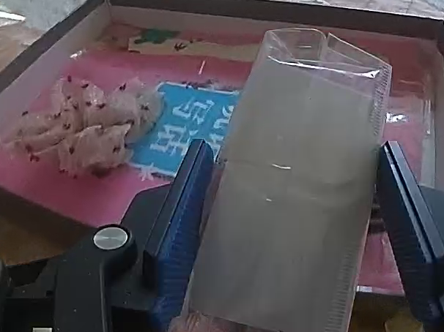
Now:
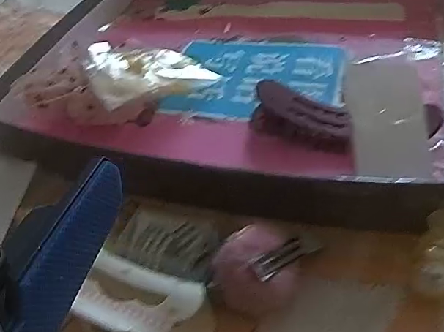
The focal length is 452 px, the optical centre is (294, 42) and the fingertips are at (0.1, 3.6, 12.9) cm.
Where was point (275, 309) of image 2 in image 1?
out of view
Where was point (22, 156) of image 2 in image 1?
out of view
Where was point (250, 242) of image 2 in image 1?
out of view
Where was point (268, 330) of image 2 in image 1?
out of view
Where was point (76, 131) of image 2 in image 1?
[29, 178]
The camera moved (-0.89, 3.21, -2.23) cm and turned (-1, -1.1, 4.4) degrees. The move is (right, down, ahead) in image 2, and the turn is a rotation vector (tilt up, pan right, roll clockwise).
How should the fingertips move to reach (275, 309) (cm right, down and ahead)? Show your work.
Match in image 1: out of view, so can't triangulate
Estimated depth ~ 16.5 cm
Right of the camera ~ -0.8 cm
Down from the camera ~ 11.2 cm
Offset = (right, down, depth) - fingertips = (-0.8, 11.2, 16.5) - (0.1, 3.6, 12.9) = (-0.9, 7.6, 3.6) cm
Between the fingers? no
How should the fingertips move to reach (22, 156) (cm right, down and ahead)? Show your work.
Match in image 1: out of view, so can't triangulate
Estimated depth ~ 23.7 cm
Right of the camera ~ -16.9 cm
Down from the camera ~ 7.1 cm
Offset = (right, down, depth) - fingertips = (-16.9, 7.1, 23.7) - (0.1, 3.6, 12.9) = (-17.0, 3.5, 10.8) cm
Between the fingers? no
